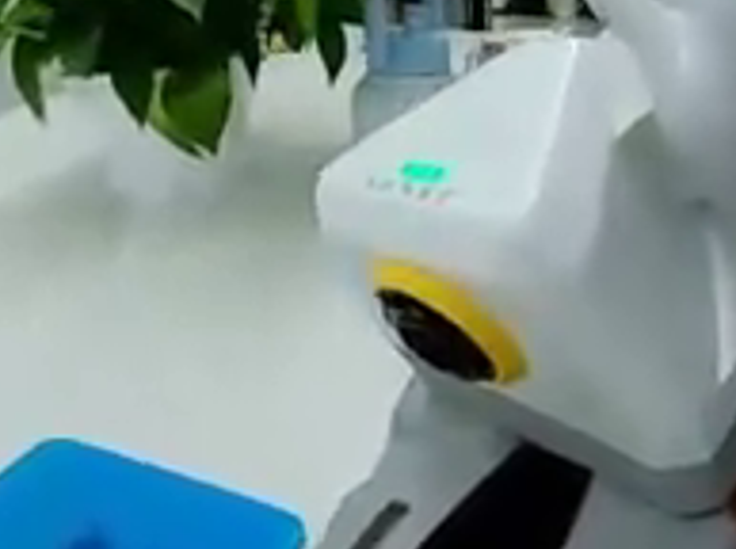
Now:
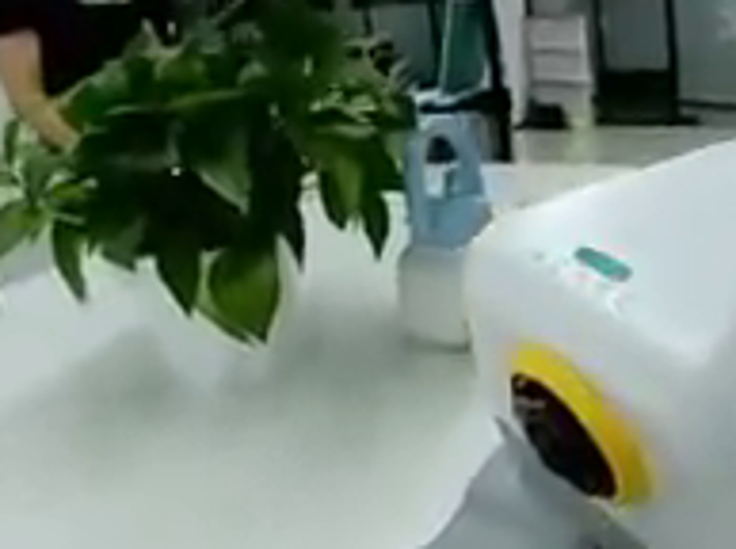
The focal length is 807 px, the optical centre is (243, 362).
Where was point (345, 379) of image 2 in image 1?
[295, 200]
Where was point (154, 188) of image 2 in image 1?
[113, 0]
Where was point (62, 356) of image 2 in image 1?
[17, 180]
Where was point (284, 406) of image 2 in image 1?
[233, 221]
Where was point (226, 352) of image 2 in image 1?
[176, 167]
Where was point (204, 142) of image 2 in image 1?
out of view
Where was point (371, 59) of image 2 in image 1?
out of view
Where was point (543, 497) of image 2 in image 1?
moved
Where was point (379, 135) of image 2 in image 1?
out of view
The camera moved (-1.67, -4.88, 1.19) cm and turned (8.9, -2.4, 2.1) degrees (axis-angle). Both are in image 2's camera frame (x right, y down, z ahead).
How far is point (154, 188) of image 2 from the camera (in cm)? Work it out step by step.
Same point in image 1: (113, 0)
Lens distortion: too large to triangulate
Depth ≈ 60.8 cm
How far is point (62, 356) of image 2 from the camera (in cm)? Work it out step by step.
Same point in image 1: (17, 180)
Lens distortion: too large to triangulate
Depth ≈ 84.8 cm
